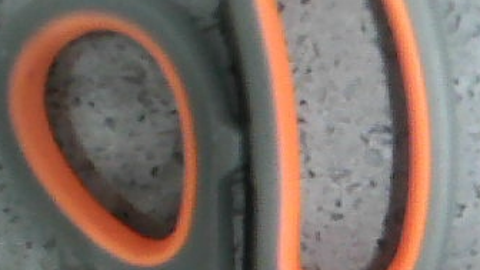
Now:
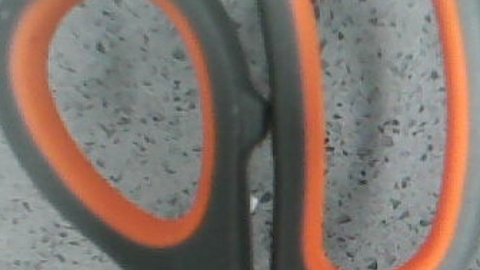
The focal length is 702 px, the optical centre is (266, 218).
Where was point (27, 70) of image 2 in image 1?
moved
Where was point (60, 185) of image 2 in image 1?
moved
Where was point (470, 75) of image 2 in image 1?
moved
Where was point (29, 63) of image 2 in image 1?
moved
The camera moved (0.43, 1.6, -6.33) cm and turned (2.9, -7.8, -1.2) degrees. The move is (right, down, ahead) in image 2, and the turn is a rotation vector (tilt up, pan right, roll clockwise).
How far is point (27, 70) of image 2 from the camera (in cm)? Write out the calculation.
Same point in image 1: it moved, so can't triangulate
Estimated depth: about 10.5 cm
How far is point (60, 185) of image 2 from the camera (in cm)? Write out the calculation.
Same point in image 1: it moved, so can't triangulate
Estimated depth: about 10.6 cm
